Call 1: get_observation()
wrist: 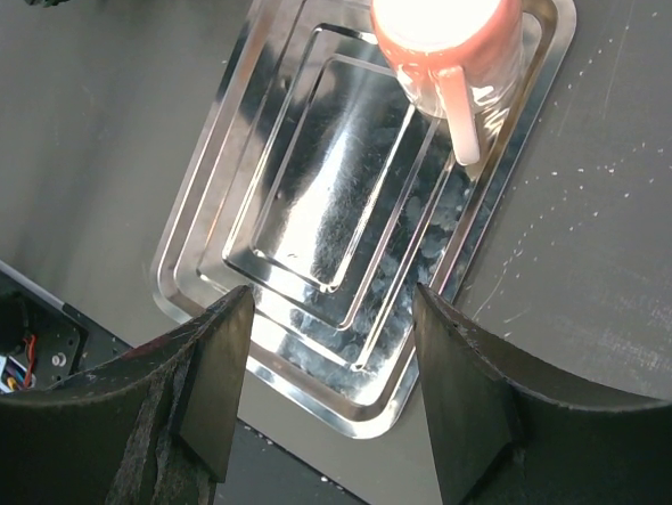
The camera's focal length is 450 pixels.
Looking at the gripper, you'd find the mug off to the right in this shot.
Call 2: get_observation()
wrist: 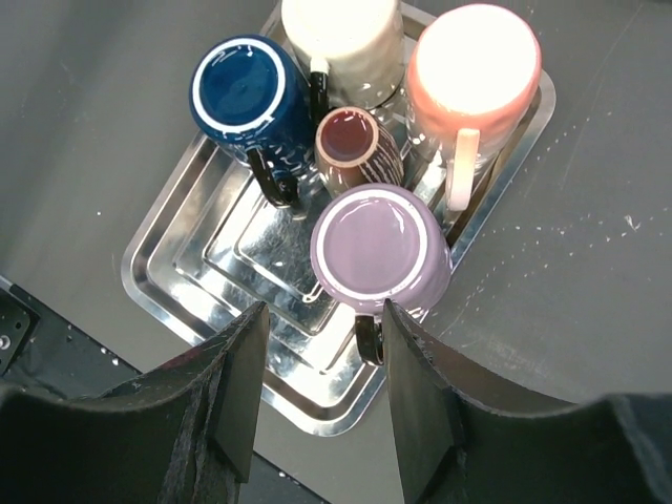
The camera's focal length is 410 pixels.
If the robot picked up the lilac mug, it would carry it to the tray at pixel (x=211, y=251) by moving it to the left in the frame.
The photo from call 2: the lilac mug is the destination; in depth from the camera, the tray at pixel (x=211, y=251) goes closer
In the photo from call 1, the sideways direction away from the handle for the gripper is left.
